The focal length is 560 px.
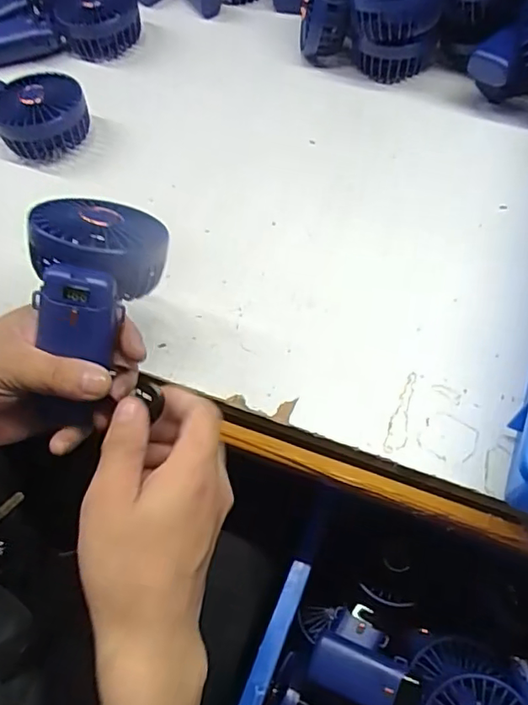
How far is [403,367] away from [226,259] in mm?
178

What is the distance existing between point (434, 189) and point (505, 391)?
21.6 centimetres

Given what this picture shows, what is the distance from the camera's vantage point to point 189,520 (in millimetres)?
266

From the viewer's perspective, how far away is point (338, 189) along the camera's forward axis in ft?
1.797

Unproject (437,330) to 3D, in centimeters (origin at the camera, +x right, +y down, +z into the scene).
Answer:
(13.8, -1.6, 45.3)

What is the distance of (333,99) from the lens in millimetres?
626

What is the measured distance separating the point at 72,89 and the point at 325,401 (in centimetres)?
40.0

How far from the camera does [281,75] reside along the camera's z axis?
2.151ft

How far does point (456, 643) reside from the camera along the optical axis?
48.5 centimetres

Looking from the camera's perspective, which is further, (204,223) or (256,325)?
(204,223)

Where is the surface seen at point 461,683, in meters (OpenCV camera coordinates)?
(0.165, 0.275, 0.449)

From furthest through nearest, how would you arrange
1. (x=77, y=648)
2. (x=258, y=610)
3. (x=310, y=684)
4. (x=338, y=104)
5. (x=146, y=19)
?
(x=146, y=19) → (x=338, y=104) → (x=258, y=610) → (x=310, y=684) → (x=77, y=648)

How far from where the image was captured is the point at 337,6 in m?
0.590

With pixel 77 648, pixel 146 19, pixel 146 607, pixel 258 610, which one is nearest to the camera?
pixel 146 607

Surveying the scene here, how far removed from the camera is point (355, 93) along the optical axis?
0.637m

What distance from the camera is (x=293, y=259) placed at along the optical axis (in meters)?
0.490

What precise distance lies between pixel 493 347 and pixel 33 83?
485 millimetres

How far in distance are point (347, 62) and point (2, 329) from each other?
50.8 centimetres

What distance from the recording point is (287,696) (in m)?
0.505

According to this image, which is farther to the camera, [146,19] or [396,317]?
[146,19]

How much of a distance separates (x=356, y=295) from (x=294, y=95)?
0.284 metres

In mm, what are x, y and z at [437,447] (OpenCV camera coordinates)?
(124, 69, 399)

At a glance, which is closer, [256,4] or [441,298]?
[441,298]
